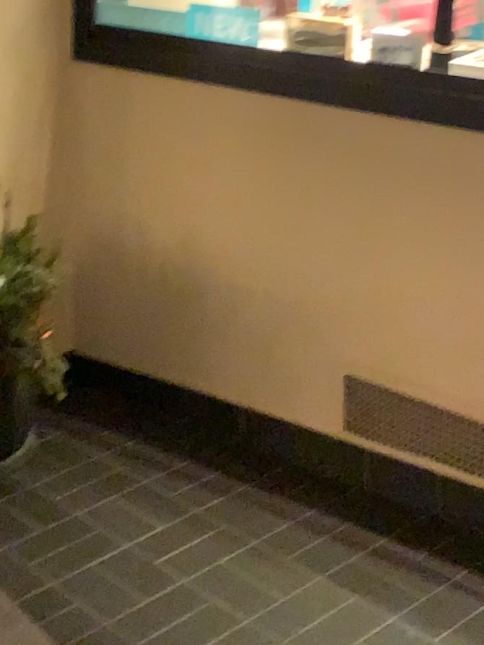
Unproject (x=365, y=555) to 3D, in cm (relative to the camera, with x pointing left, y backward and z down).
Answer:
(-27, -257, 50)

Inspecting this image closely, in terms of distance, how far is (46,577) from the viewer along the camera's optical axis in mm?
2562

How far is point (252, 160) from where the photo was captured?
2785 millimetres

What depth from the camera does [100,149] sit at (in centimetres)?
313

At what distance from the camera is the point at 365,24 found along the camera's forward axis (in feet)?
9.94

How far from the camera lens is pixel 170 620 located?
2.40 m

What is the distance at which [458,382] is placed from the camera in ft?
8.37

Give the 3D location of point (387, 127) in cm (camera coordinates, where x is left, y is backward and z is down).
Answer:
(-32, -250, -42)

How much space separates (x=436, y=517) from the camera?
2.64 metres

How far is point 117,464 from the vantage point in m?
3.02

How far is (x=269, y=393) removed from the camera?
2.97 m

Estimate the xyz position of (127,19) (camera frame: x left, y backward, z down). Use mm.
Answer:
(321, -3177, -851)
